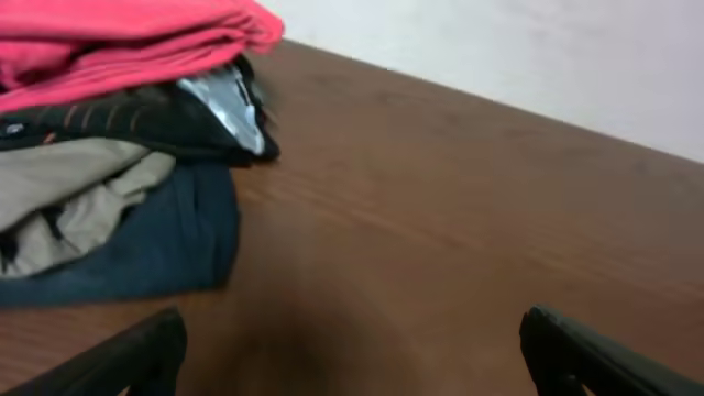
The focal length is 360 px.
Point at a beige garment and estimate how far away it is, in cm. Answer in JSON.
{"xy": [55, 174], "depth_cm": 19.3}
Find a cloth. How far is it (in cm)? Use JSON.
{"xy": [55, 237], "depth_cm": 19.3}
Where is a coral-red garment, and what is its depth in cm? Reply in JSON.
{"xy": [86, 48], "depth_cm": 22.8}
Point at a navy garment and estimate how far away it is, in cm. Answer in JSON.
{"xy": [167, 253], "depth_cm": 21.5}
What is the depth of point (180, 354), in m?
0.094
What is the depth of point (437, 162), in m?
0.426
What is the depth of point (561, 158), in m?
0.520
